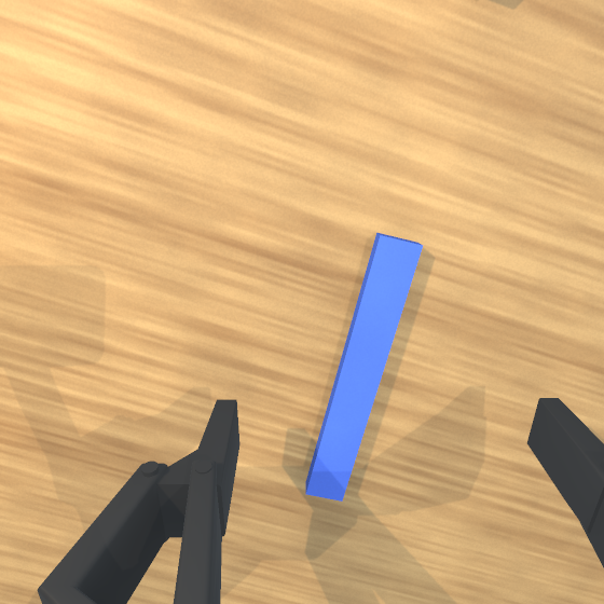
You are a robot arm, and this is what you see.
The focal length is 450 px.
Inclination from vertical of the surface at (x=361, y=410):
90 deg
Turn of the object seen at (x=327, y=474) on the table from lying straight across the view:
77 deg
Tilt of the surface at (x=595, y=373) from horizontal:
0 deg
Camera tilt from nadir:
17 deg
